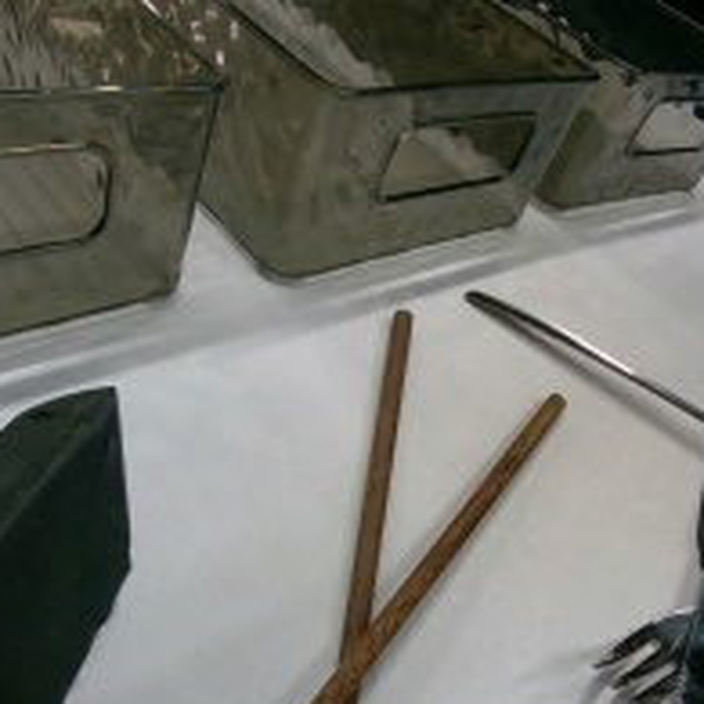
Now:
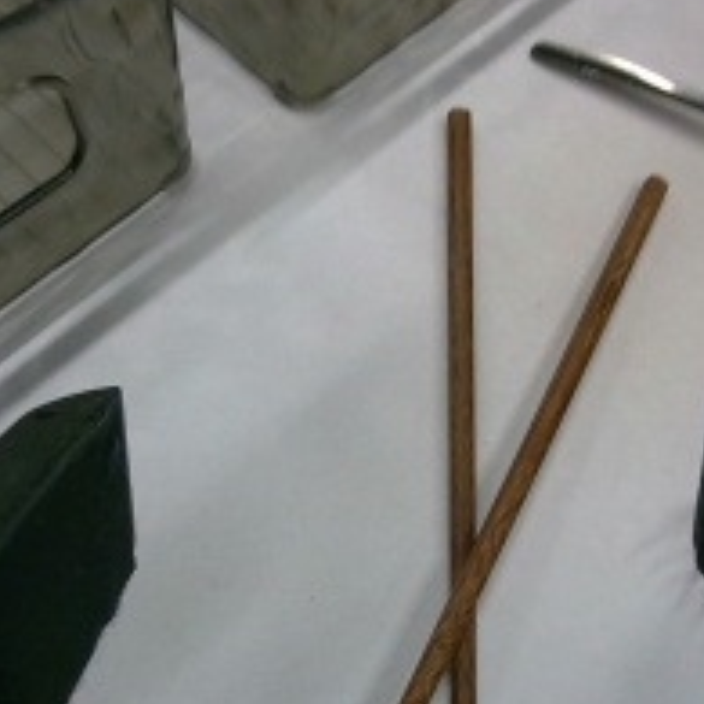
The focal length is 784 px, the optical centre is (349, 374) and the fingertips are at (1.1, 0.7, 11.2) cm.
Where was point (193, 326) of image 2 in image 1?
[144, 403]
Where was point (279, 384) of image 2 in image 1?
[210, 465]
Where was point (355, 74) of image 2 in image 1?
[325, 269]
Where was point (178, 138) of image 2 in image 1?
[170, 265]
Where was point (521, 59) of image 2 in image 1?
[458, 297]
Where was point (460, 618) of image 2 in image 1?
[345, 686]
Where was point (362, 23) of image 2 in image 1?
[338, 235]
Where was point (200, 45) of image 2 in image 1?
[205, 221]
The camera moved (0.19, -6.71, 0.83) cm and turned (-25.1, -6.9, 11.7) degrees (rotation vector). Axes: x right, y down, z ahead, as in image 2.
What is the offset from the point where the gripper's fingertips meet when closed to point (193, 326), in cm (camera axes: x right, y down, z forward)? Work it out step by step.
Same point in image 1: (144, 403)
Lens distortion: small
With the camera's turn undone = (144, 403) rotated by (25.1, 6.9, -11.7) degrees = (206, 83)
Parallax in y = 83 - 326 = -243 px
Pixels from centre = 83 - 374 = -291 px
Depth = (focal length × move down - pixels from centre × move ahead) / parallax = (784 × (-6.71) - (-291) × 0.83) / (-243) = (-5260.64 - (-241.53)) / (-243) = -5019.11 / (-243) = 20.7 cm
Right of the camera = (x - centre x) × depth / focal length = (193 - 349) × 20.7 / 784 = -4.1 cm
Down from the camera = (y - centre y) × depth / focal length = (326 - 374) × 20.7 / 784 = -1.3 cm
From the fingertips = (right, down, depth) - fingertips = (-4.1, -1.3, 20.7) - (1.1, 0.7, 11.2) = (-5.2, -2.0, 9.5) cm
Between the fingers? no
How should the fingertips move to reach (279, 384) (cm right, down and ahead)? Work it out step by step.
Same point in image 1: (210, 465)
Lens distortion: small
With the camera's turn undone = (210, 465) rotated by (25.1, 6.9, -11.7) degrees = (289, 133)
Parallax in y = 133 - 384 = -251 px
Pixels from centre = 133 - 374 = -241 px
Depth = (focal length × move down - pixels from centre × move ahead) / parallax = (784 × (-6.71) - (-241) × 0.83) / (-251) = (-5260.64 - (-200.03)) / (-251) = -5060.61 / (-251) = 20.2 cm
Right of the camera = (x - centre x) × depth / focal length = (279 - 349) × 20.2 / 784 = -1.8 cm
Down from the camera = (y - centre y) × depth / focal length = (384 - 374) × 20.2 / 784 = 0.3 cm
From the fingertips = (right, down, depth) - fingertips = (-1.8, 0.3, 20.2) - (1.1, 0.7, 11.2) = (-2.9, -0.4, 9.0) cm
Between the fingers? no
